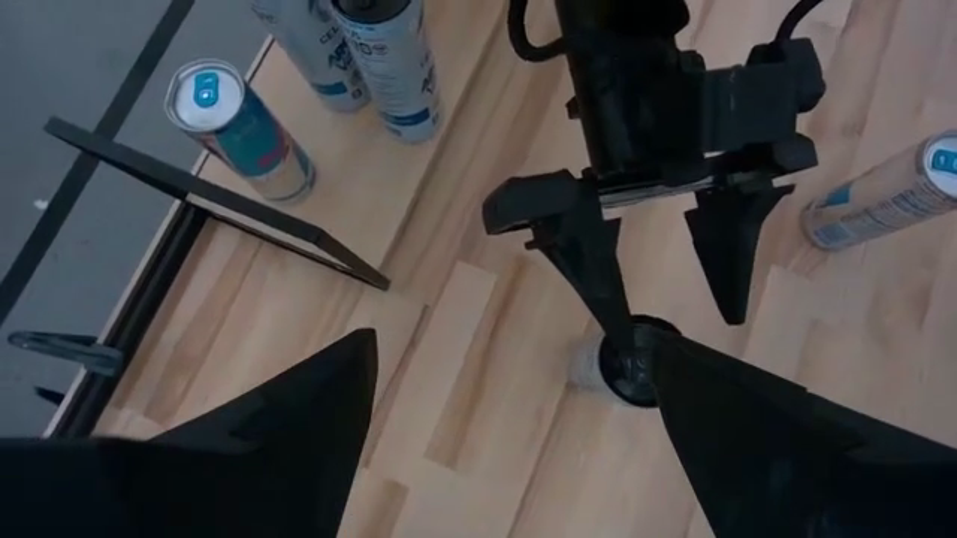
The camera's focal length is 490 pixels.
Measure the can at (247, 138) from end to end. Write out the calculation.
True span ≈ 13.1 cm
Endpoints: (179, 70), (304, 195)
Span in pixels = √((304 - 179)² + (195 - 70)²) = 177 px
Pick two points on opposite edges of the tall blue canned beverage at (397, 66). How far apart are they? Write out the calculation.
True span ≈ 5.1 cm
Endpoints: (362, 74), (433, 60)
Span in pixels = √((433 - 362)² + (74 - 60)²) = 72 px
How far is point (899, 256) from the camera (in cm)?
44.6
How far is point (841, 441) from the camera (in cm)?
6.1
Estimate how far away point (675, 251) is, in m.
0.455
